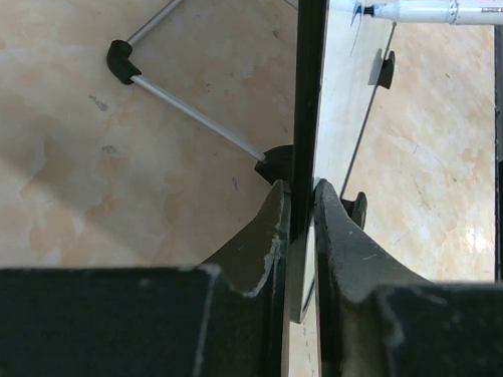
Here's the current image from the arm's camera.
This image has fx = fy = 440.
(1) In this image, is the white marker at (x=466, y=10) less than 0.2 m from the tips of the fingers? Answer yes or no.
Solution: yes
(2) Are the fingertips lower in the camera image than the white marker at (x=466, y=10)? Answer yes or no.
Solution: yes
